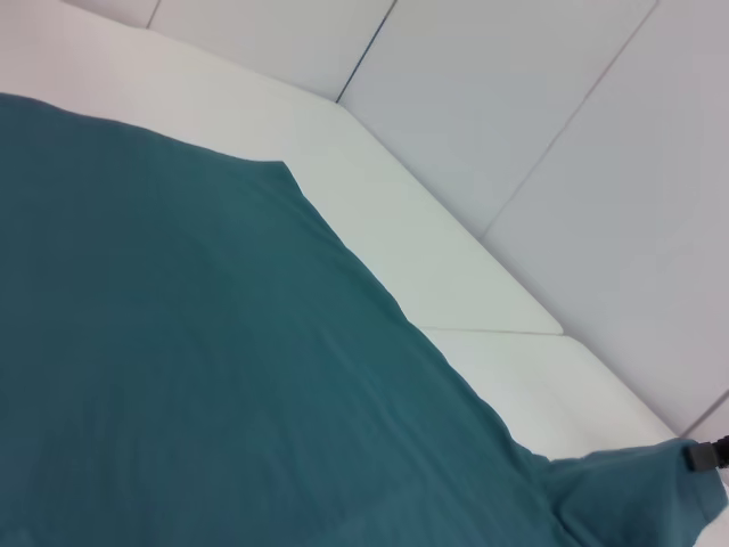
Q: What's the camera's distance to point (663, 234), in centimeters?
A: It's roughly 85.3 cm from the lens.
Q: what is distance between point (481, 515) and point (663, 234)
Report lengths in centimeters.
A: Looks like 52.5 cm.
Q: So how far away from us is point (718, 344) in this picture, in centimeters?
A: Its depth is about 80.3 cm.
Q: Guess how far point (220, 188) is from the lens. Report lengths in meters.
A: Somewhere near 0.648 m.
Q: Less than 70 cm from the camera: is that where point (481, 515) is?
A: yes
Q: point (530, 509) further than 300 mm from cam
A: yes
